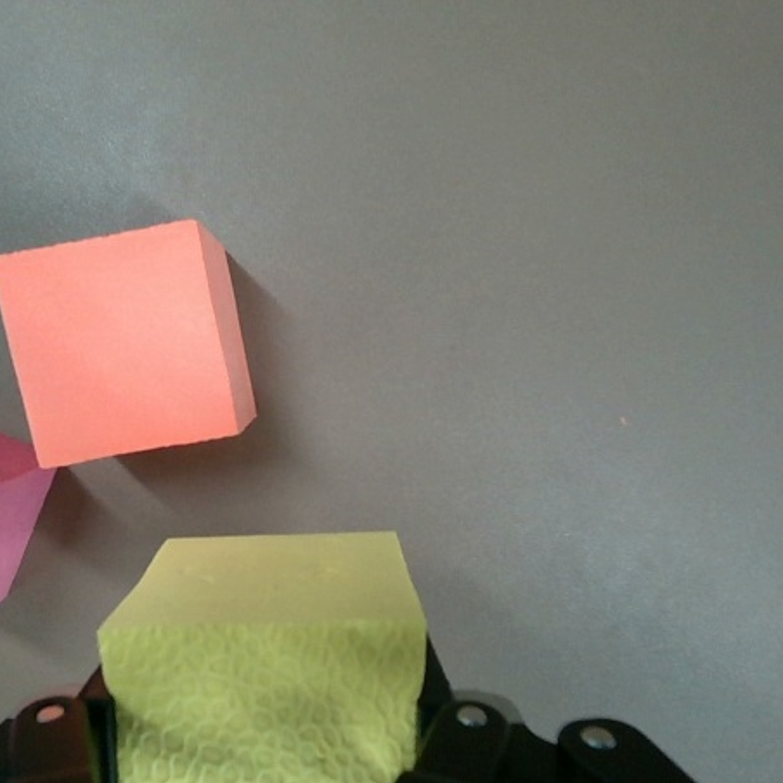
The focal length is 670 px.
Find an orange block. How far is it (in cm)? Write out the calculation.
Position in the image: (123, 328)
Endpoints: (104, 238), (144, 449)
Size in the image = sqrt((144 - 104)^2 + (449 - 238)^2) = 215 px
Real size ≈ 6.0 cm
Depth = focal length * real size / size in the image = 670 * 6.0 / 215 = 18.7 cm
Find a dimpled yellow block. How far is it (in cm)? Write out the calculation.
Position in the image: (265, 657)
Endpoints: (106, 681), (421, 681)
Size in the image = 421 - 106 = 315 px
Real size ≈ 5.9 cm
Depth = focal length * real size / size in the image = 670 * 5.9 / 315 = 12.5 cm
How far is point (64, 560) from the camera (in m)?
0.256
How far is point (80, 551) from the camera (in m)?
0.256
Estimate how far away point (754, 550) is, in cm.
25.6
